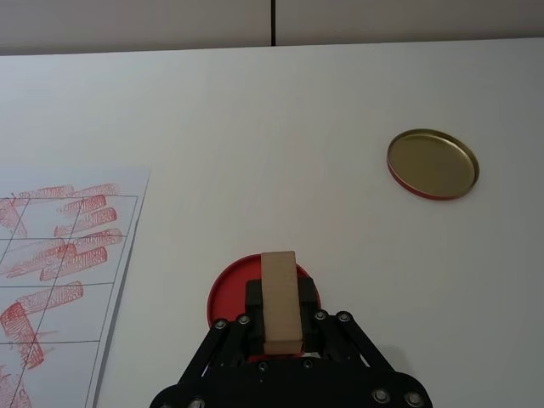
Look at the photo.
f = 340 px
real distance the gold round lid at (433, 164) to the stamp at (280, 299)	0.217 m.
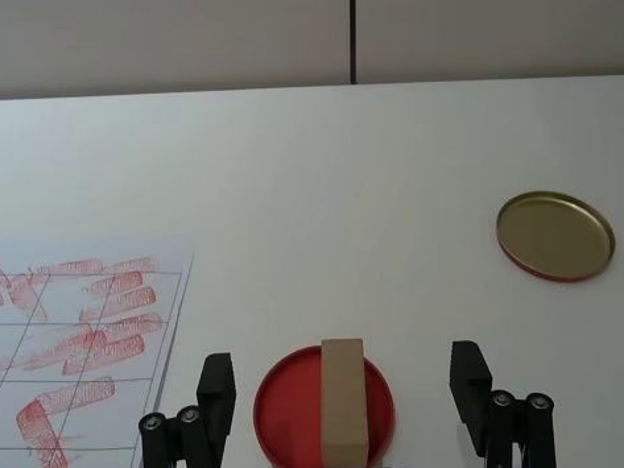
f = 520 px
real distance pixel (160, 98) to the gold disc at (554, 236)	0.366 m.
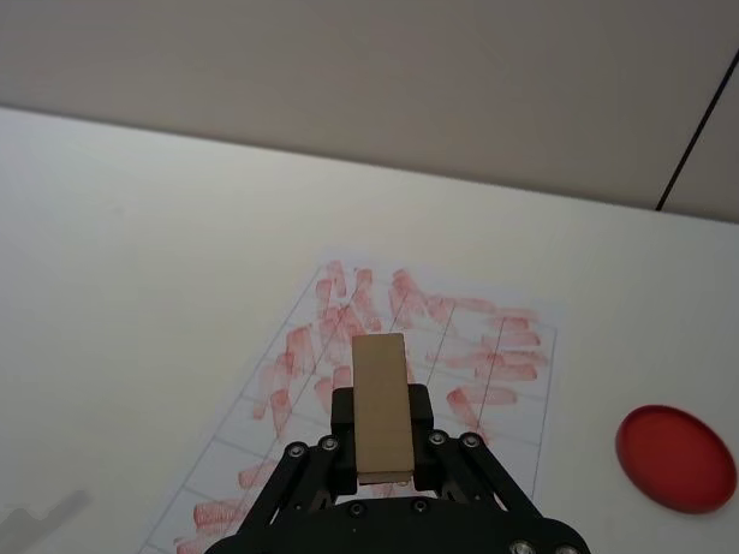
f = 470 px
real distance pixel (482, 367) to the red-marked paper at (496, 351)	0.019 m.
